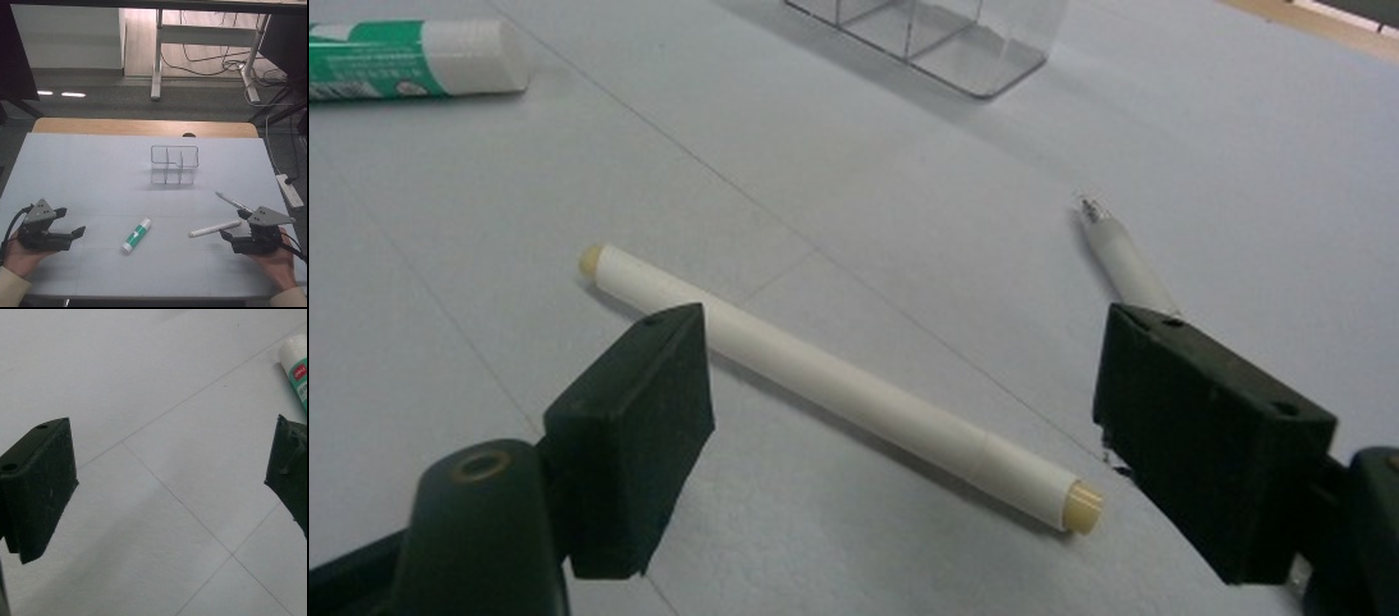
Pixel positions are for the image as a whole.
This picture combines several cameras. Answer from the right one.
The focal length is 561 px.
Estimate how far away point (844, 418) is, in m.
0.140
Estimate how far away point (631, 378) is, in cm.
7.1
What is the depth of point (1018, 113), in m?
0.232
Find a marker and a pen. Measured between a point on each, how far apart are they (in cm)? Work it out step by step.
Marker: at (842, 385), depth ~ 14.0 cm
Pen: at (1123, 258), depth ~ 17.3 cm
Offset in the image plane ~ 9.3 cm
Depth offset = 17.3 - 14.0 = 3.3 cm
Straight-line distance = sqrt(offset in the image plane**2 + depth offset**2) = sqrt(9.3**2 + 3.3**2) = 9.9 cm
